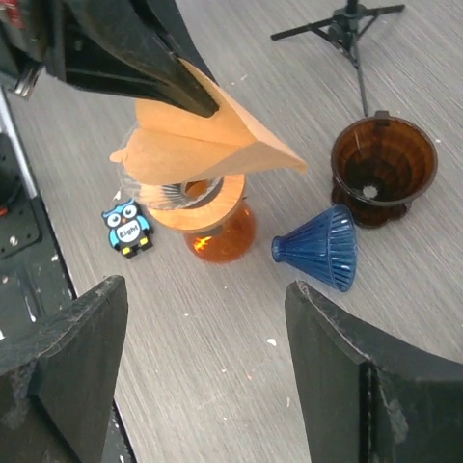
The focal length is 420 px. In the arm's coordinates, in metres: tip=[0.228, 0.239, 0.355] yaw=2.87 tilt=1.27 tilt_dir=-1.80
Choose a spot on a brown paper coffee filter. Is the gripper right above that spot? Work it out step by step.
Brown paper coffee filter: at (183, 149)
Where the gripper would land: (255, 368)
Error right in the image: about -0.018 m
Error up in the image: about 0.087 m
Image right, in the arm's axes = (cos(yaw), sin(yaw)) = (cos(2.87), sin(2.87)) = (-0.963, 0.268)
Image up, in the arm's axes = (-sin(yaw), cos(yaw)) = (-0.268, -0.963)
Move = error right * image right + error up * image up = -0.018 * (-0.963, 0.268) + 0.087 * (-0.268, -0.963) = (-0.006, -0.089) m
Target = tip + move = (0.228, 0.239) + (-0.006, -0.089) = (0.222, 0.150) m
Distance to move = sqrt((-0.006)^2 + (-0.089)^2) = 0.089 m
Lined up (within 0.02 m)? 0.089 >= 0.02, so no
